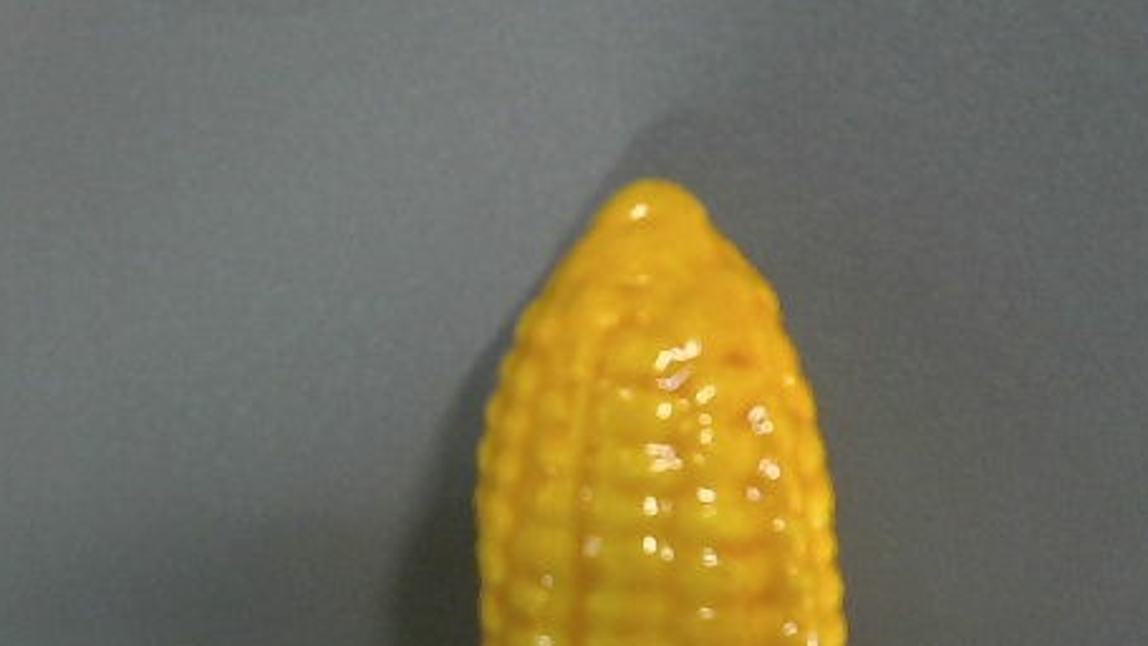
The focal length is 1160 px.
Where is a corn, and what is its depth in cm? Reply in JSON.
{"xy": [669, 629], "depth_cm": 11.9}
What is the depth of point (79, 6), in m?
0.141
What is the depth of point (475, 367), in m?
0.148
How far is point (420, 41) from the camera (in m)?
0.140
